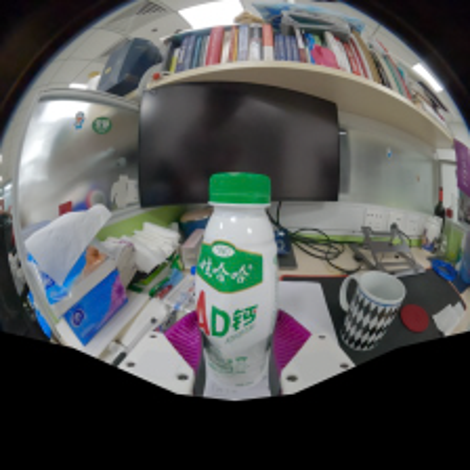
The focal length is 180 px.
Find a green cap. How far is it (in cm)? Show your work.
Location: (242, 189)
Endpoints: (238, 201), (240, 172)
Span in the image = sqrt((240 - 238)**2 + (201 - 172)**2) = 29 px
Actual span ~ 1.5 cm
Distance from the camera = focal length * actual span / span in the image = 180 * 1.5 / 29 = 9.3 cm
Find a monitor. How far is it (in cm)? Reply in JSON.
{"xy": [242, 141], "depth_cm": 40.8}
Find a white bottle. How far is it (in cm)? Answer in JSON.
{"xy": [233, 288], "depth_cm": 8.9}
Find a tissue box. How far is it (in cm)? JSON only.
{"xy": [89, 301], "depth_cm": 17.6}
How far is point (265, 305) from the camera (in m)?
0.097
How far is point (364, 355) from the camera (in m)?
0.158
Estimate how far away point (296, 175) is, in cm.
45.3
